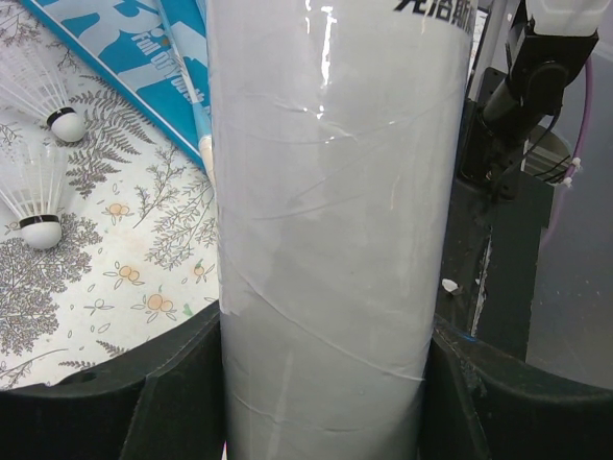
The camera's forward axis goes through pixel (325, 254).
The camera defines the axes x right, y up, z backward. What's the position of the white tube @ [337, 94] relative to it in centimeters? (0.2, 2.9, -7.4)
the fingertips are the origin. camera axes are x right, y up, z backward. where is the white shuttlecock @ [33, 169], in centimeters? (-25.2, 9.2, -20.2)
